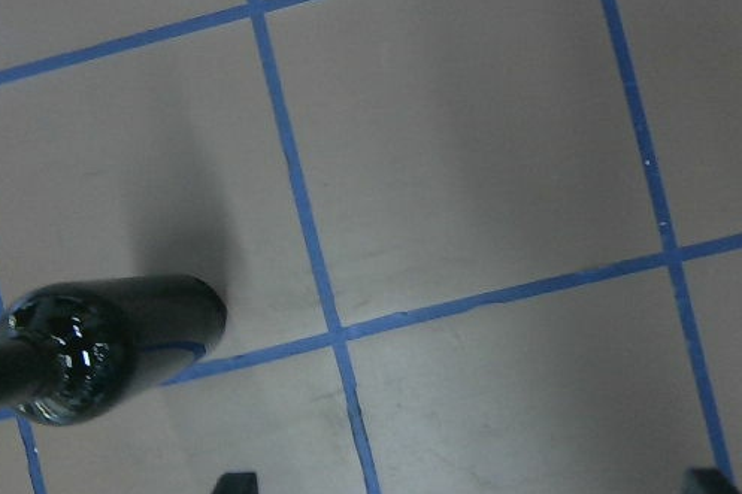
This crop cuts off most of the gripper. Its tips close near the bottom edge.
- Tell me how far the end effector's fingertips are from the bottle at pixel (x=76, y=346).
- That's about 24.3cm.
